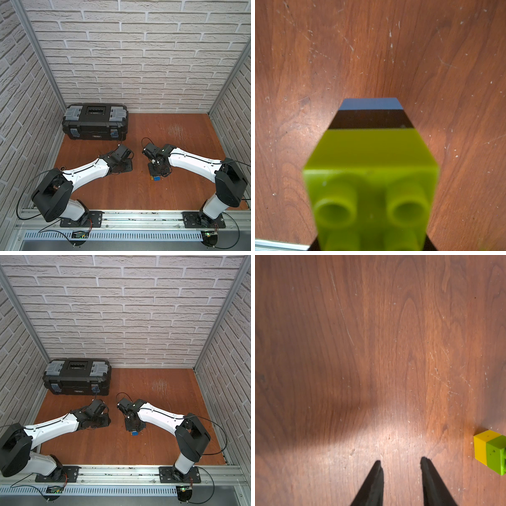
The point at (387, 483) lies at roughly 15.2 cm from the camera.
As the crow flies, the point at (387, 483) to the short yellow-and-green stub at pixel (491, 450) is 12.9 cm.
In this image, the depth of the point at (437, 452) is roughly 16.2 cm.
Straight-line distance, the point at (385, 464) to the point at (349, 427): 5.4 cm.
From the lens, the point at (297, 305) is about 12.6 cm away.
